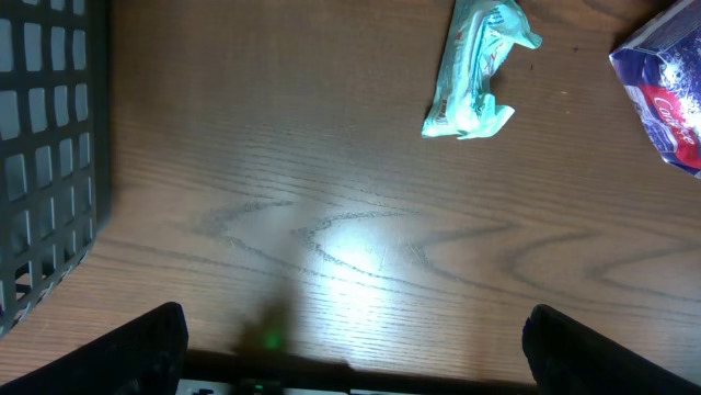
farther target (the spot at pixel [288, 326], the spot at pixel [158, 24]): The spot at pixel [288, 326].
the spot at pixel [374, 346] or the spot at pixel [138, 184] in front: The spot at pixel [138, 184].
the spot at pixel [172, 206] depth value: 0.341 m.
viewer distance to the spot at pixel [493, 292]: 0.376 m.
